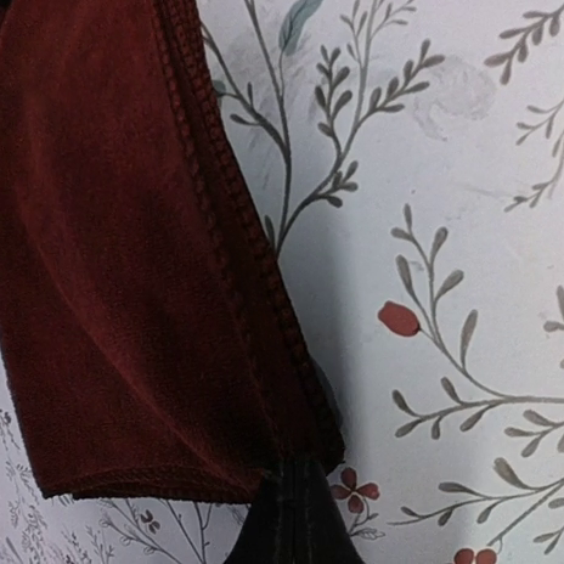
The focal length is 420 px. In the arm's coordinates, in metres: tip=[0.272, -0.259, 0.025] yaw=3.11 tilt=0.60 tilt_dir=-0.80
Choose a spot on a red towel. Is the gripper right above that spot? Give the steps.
Red towel: pixel (163, 374)
Going straight down, the gripper lands at: (320, 449)
Error right in the picture ≈ -0.051 m
Error up in the picture ≈ 0.016 m
Picture right, in the arm's axes = (cos(yaw), sin(yaw)) = (cos(3.11), sin(3.11)) = (-1.000, 0.032)
Picture up, in the arm's axes = (-sin(yaw), cos(yaw)) = (-0.032, -1.000)
Move = error right * picture right + error up * picture up = -0.051 * (-1.000, 0.032) + 0.016 * (-0.032, -1.000) = (0.050, -0.018) m
Goal = tip + move = (0.272, -0.259) + (0.050, -0.018) = (0.322, -0.277) m
Length of the move = sqrt(0.050^2 + (-0.018)^2) = 0.053 m
Lined up (within 0.02 m)? 0.053 >= 0.02, so no
